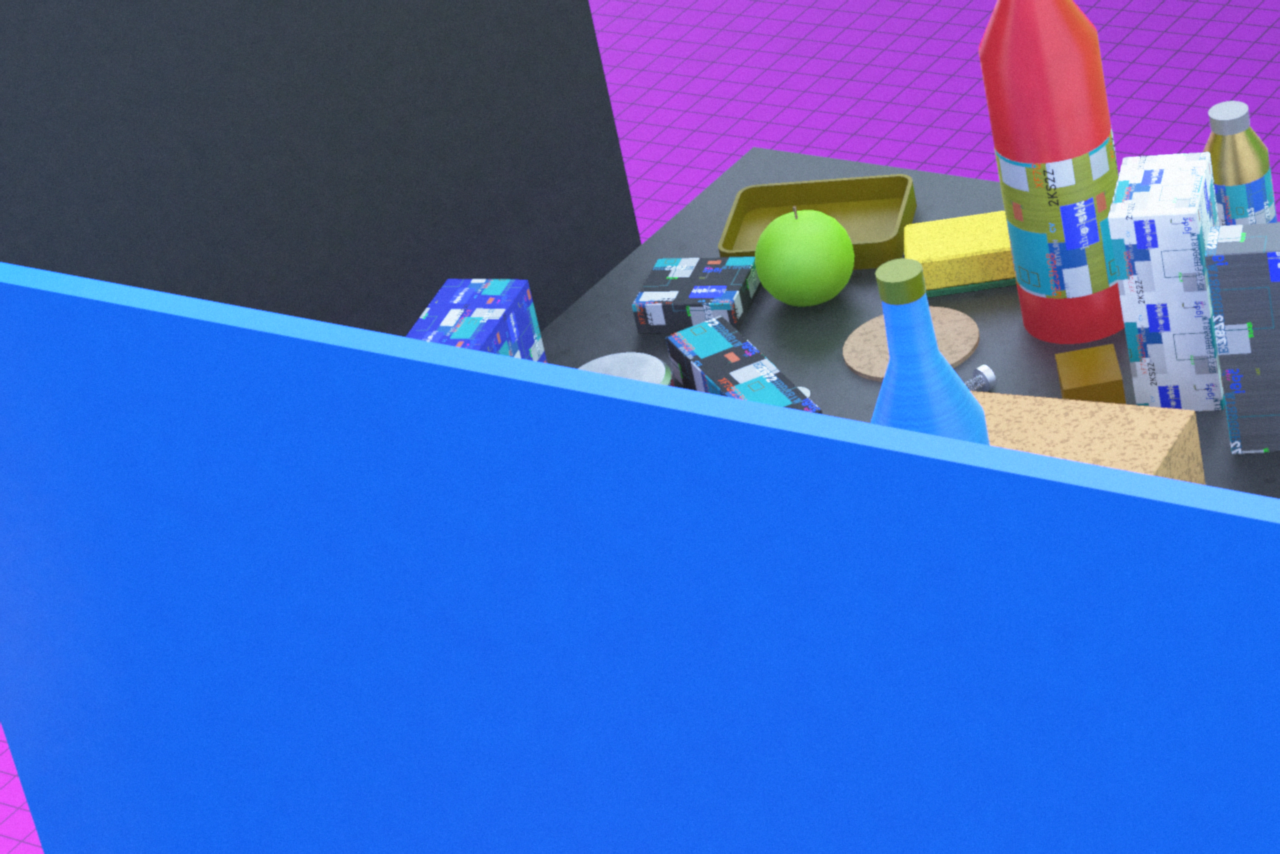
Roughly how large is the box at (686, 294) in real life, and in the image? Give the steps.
Real span ≈ 9.4 cm
Edges: (637, 296), (757, 293)
Span in pixels = √((757 − 637)² + (296 − 293)²) = 120 px
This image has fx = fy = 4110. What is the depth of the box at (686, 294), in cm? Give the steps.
Distance = focal length × real span / span in pixels = 4110 × 9.4 / 120 = 321.9 cm
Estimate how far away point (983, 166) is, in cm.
517.2
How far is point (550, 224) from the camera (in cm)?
351.3
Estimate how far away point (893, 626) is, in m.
2.272
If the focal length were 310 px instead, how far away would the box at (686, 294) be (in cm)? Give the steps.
Distance = focal length × real span / span in pixels = 310 × 9.4 / 120 = 24.3 cm
